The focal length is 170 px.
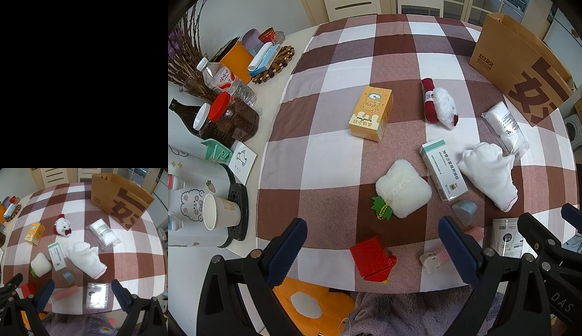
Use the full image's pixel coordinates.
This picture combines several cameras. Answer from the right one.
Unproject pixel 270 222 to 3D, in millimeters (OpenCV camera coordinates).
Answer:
(-200, 104, 257)

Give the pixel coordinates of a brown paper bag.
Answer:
(519, 70)

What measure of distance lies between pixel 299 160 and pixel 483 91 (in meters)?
0.413

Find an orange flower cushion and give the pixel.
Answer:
(314, 305)

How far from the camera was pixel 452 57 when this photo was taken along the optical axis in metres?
0.313

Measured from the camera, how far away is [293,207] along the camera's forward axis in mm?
260

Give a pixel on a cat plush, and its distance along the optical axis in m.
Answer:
(439, 104), 0.230 m

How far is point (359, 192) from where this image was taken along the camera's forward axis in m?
0.256

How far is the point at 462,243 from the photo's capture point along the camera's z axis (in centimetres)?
7.5

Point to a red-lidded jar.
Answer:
[231, 117]

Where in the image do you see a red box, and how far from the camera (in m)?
(373, 258), 0.181 m

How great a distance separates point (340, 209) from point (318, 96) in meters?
0.239

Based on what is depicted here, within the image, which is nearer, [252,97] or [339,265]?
[339,265]

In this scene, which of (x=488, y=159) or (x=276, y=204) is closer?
(x=488, y=159)

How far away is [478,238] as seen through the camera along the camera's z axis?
0.197 metres

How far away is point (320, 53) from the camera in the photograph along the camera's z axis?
0.361 metres

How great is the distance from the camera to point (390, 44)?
1.116 ft

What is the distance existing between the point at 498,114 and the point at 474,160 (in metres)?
0.119

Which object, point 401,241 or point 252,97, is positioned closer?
point 401,241

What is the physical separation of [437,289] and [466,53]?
1.787 ft

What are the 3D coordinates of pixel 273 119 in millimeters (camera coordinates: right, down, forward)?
(-232, -111, 315)

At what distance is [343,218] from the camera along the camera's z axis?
24.8cm

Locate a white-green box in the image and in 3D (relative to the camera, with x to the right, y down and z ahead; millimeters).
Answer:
(441,168), at (95, 1, 221)
